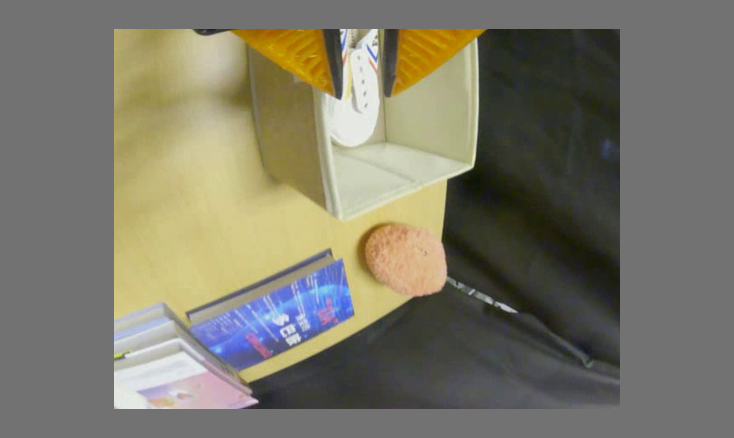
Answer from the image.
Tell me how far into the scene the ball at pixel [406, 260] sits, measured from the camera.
0.474 m
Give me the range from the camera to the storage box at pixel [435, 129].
0.340 m
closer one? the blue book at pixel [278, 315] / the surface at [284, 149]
the surface at [284, 149]
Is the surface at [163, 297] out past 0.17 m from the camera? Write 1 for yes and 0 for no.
1
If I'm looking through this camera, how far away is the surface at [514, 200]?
0.629 m
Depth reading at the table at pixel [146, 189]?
0.248 m
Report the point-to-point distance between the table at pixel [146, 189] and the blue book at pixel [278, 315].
0.292 m
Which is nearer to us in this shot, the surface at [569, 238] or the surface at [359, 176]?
the surface at [359, 176]
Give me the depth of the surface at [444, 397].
0.539 m
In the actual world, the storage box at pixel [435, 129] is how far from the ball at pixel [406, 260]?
0.255 m
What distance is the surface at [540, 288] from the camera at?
0.633 m
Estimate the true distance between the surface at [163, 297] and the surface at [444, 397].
0.655 m
